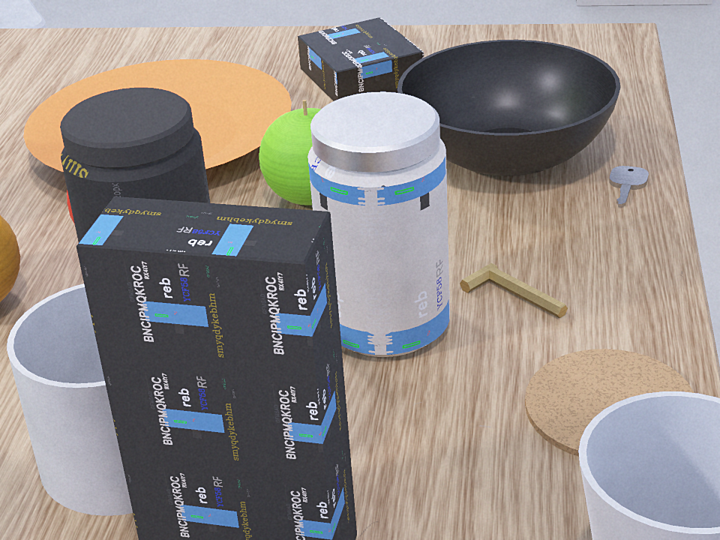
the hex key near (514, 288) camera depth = 742 millimeters
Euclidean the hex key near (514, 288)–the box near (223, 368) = 280 millimeters
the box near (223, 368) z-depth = 503 millimeters
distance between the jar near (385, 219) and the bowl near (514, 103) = 308 millimeters
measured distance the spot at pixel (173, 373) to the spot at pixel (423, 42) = 606 millimeters
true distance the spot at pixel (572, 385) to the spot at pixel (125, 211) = 273 millimeters
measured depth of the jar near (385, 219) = 648 millimeters
